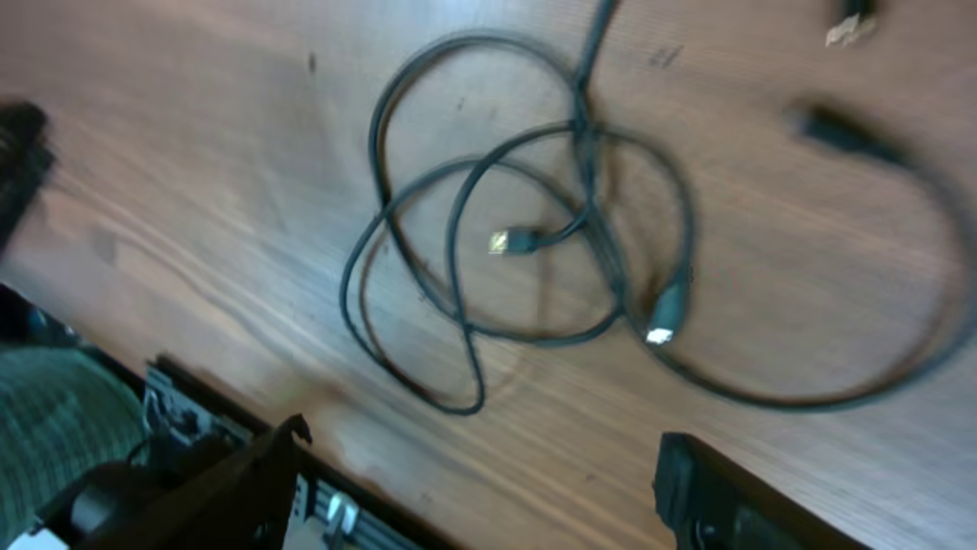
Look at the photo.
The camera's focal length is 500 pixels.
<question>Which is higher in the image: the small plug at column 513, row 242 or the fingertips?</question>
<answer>the small plug at column 513, row 242</answer>
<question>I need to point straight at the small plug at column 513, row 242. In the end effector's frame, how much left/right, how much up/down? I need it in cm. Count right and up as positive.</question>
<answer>[1.7, -3.9]</answer>
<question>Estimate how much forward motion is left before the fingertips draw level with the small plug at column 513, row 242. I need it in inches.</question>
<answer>8.5</answer>
